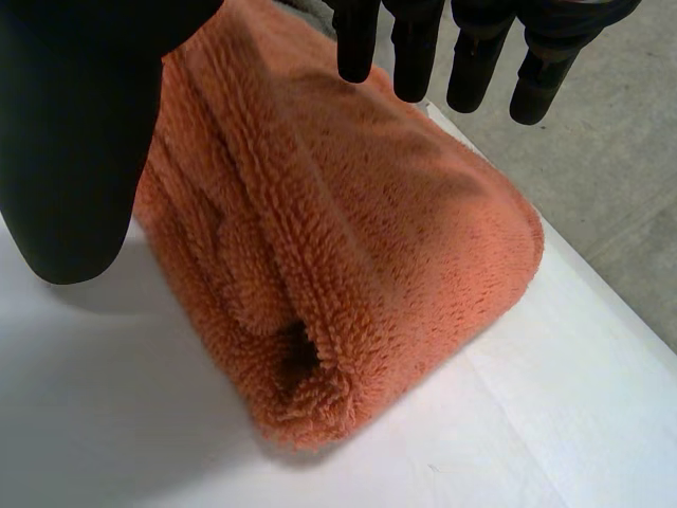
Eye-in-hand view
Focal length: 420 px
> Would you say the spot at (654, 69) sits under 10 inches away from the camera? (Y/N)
N.
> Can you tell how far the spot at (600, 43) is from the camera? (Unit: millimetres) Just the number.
648
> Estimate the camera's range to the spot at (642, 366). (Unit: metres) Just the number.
0.378
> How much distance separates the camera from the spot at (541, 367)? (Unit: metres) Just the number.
0.233
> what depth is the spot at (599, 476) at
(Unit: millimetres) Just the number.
190
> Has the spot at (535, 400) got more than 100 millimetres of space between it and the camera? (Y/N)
Y.
